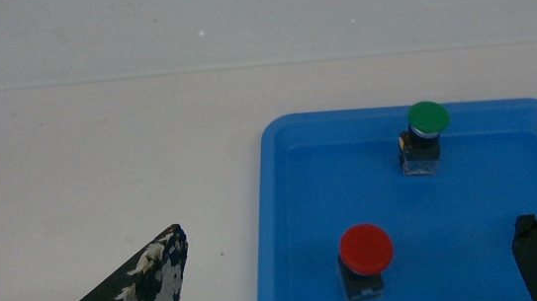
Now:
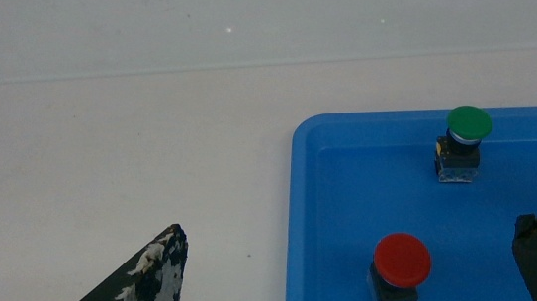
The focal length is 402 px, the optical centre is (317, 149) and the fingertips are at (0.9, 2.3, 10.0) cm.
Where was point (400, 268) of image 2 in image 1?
[364, 257]
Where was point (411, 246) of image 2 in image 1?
[375, 235]
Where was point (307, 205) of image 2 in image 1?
[276, 203]
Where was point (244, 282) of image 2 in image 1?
[217, 281]
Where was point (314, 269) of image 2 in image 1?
[285, 264]
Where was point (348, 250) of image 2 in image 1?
[318, 243]
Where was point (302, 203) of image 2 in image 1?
[271, 201]
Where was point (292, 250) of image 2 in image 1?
[262, 246]
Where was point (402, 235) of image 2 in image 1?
[366, 225]
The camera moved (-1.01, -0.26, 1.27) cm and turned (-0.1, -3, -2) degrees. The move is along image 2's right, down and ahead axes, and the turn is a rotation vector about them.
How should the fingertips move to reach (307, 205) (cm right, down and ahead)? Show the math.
Same point in image 1: (276, 203)
Lens distortion: small, but the parallax is too slight for a reliable depth
Estimated depth: about 35.2 cm
Right of the camera = (x - centre x) * depth / focal length = (307 - 317) * 35.2 / 402 = -0.9 cm
Down from the camera = (y - centre y) * depth / focal length = (205 - 149) * 35.2 / 402 = 4.9 cm
Offset = (right, down, depth) - fingertips = (-0.9, 4.9, 35.2) - (0.9, 2.3, 10.0) = (-1.8, 2.6, 25.2) cm
Between the fingers? no
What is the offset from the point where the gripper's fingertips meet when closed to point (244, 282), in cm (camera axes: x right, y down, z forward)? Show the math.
Same point in image 1: (217, 281)
Lens distortion: small
Corrected for the turn = (217, 281) rotated by (0.1, 3, 2) degrees = (235, 276)
Disparity in x = 235 - 244 = -9 px, too small to triangulate
Estimated depth: about 33.6 cm
Right of the camera = (x - centre x) * depth / focal length = (244 - 317) * 33.6 / 402 = -6.1 cm
Down from the camera = (y - centre y) * depth / focal length = (282 - 149) * 33.6 / 402 = 11.1 cm
Offset = (right, down, depth) - fingertips = (-6.1, 11.1, 33.6) - (0.9, 2.3, 10.0) = (-7.0, 8.8, 23.6) cm
Between the fingers? no
